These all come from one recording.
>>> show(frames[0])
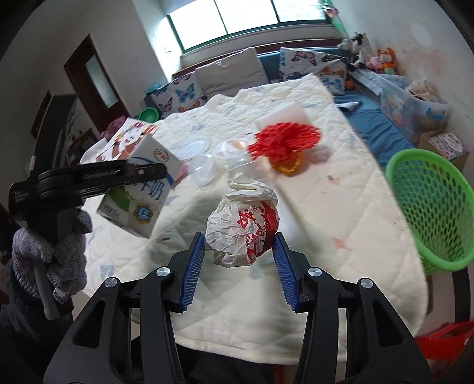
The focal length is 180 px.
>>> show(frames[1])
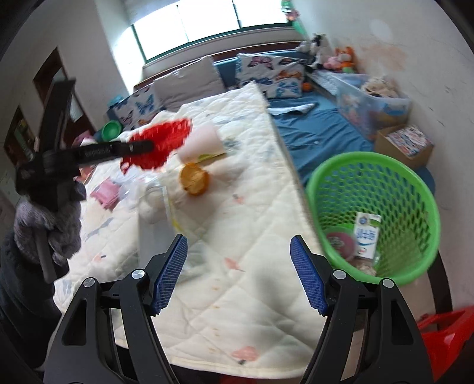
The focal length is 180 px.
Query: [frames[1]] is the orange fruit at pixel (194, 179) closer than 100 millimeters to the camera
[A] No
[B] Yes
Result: A
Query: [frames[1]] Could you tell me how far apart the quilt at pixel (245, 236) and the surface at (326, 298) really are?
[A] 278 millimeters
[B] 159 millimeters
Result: B
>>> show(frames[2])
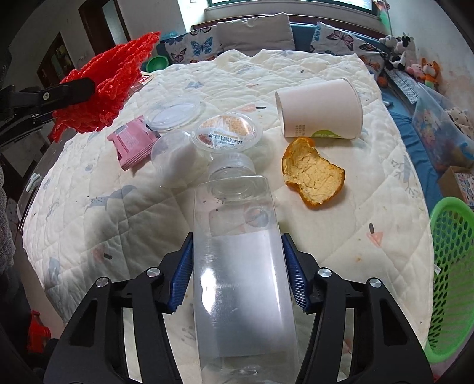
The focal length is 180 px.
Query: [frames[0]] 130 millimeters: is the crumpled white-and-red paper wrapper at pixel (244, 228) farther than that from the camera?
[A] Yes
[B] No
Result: B
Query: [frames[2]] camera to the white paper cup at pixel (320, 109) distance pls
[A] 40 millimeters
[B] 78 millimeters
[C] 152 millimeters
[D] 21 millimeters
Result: C
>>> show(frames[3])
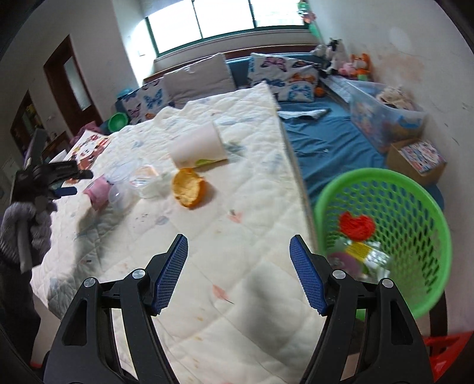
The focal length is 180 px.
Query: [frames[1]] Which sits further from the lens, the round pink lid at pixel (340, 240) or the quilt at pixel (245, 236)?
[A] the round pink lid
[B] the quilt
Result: A
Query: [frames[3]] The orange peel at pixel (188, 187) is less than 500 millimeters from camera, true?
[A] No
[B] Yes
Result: B
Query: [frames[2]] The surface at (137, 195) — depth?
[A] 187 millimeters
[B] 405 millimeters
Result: A
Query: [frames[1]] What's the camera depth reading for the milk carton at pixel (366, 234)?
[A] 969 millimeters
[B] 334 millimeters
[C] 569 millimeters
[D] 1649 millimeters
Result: B
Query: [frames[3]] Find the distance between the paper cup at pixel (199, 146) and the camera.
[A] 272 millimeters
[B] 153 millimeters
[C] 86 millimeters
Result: A
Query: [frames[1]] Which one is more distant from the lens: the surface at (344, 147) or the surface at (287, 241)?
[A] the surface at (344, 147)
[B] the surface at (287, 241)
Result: A
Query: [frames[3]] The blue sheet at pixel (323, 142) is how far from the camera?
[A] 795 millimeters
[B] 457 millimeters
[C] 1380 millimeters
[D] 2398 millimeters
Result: A
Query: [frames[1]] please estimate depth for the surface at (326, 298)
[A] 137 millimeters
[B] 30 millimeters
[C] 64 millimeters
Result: C
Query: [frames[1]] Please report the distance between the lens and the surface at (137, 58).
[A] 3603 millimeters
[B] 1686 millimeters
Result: B
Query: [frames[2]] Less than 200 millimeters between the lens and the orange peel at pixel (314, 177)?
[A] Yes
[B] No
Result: A
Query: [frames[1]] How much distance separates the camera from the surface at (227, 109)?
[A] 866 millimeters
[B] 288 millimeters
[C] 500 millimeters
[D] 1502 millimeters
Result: C
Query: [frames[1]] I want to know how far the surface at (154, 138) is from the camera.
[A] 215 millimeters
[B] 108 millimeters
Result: A
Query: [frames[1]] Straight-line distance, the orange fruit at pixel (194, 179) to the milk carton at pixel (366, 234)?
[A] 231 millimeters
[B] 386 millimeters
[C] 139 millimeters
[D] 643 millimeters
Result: B
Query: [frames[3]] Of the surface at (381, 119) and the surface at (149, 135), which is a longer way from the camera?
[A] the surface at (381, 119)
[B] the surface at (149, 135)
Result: A
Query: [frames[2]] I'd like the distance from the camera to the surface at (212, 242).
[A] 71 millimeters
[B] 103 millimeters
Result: B
